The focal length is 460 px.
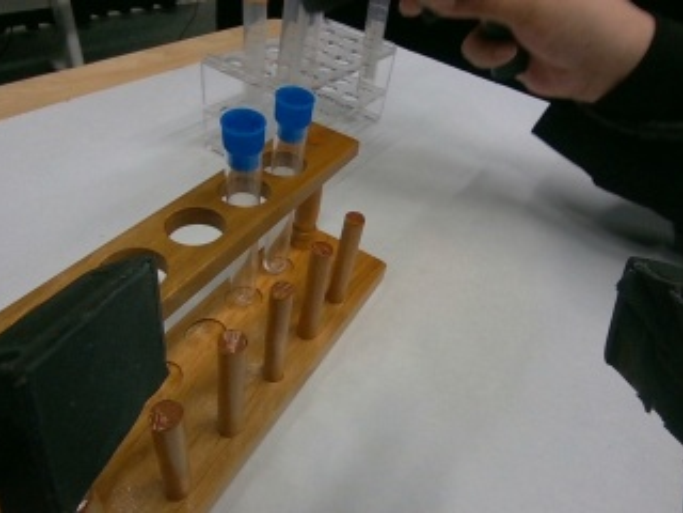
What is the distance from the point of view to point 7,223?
280 millimetres

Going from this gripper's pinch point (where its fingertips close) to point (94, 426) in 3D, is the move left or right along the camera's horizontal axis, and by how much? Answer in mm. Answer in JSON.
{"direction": "left", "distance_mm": 45}

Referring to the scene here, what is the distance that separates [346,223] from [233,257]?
6.1cm

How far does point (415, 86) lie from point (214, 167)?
28.3 cm

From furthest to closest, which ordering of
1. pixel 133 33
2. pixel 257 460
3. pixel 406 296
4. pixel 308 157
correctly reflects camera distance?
pixel 133 33 → pixel 406 296 → pixel 308 157 → pixel 257 460

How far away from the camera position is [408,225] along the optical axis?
340mm

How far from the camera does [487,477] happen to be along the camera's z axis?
209 mm

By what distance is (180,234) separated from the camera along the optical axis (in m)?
0.30

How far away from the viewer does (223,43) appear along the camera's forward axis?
591 mm

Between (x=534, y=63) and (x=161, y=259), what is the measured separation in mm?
252

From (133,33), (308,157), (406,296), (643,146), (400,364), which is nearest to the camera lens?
(308,157)

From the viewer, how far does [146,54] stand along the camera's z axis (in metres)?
0.54

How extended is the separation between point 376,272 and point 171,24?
236.3 centimetres

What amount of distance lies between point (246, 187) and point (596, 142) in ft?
0.87

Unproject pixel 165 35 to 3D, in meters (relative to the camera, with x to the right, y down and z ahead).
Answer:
(-0.799, -1.003, 2.094)

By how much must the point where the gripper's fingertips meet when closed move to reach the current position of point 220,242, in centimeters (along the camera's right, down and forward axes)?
(-5.4, -1.3, 5.9)

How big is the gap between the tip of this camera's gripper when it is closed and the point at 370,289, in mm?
157

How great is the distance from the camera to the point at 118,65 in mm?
503

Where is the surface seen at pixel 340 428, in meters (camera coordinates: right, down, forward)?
(0.000, 0.081, 0.217)

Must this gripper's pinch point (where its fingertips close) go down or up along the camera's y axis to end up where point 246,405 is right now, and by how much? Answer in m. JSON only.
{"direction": "down", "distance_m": 0.057}

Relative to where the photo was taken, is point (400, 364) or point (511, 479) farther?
point (400, 364)

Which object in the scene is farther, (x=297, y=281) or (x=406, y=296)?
(x=406, y=296)

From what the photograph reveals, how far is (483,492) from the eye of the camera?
204 millimetres

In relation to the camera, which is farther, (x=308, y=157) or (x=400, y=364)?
(x=400, y=364)

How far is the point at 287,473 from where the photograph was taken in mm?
198

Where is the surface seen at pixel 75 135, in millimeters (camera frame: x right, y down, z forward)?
(-207, -94, 359)

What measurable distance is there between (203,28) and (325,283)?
7.856 feet
